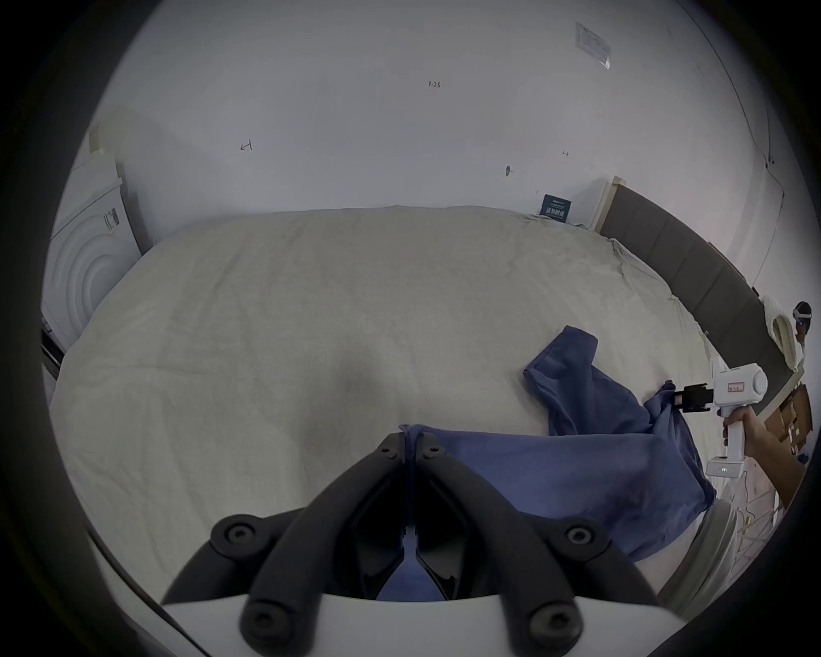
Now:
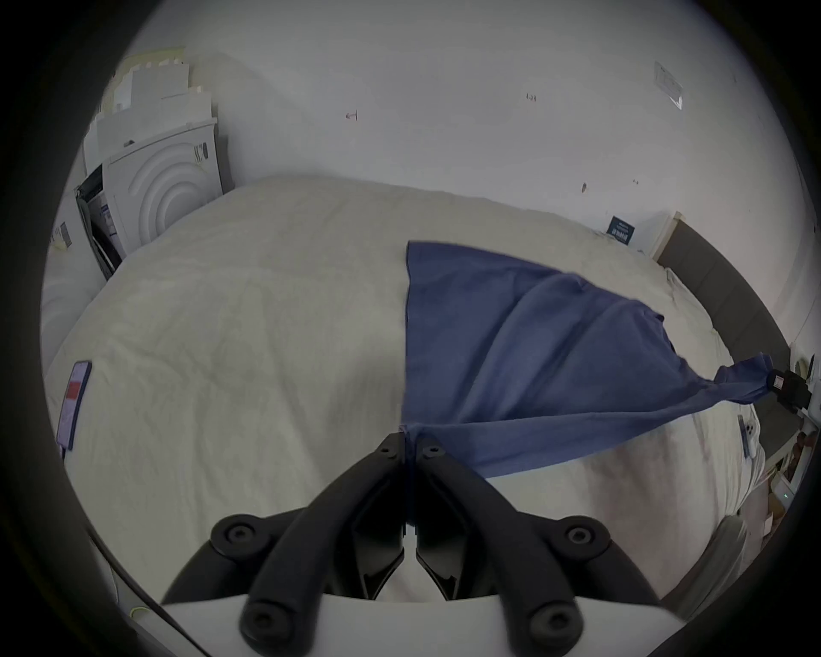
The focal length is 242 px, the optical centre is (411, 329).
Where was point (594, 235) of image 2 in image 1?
[524, 220]
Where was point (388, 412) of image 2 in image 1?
hidden
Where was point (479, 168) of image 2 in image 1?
[388, 173]
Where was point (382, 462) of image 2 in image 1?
on the gripper
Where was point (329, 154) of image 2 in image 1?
[231, 192]
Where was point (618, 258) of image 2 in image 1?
[553, 242]
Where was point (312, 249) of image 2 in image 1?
[200, 331]
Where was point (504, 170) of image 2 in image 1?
[416, 170]
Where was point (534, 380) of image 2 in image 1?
hidden
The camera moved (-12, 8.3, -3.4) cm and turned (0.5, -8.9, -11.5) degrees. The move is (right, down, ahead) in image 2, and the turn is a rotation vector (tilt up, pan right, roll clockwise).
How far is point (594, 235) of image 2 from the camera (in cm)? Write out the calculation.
In image 1: (524, 220)
Lens distortion: too large to triangulate
Estimated depth ≈ 76.3 cm
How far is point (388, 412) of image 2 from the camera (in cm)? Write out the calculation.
In image 1: hidden, so can't triangulate
Estimated depth ≈ 22.1 cm
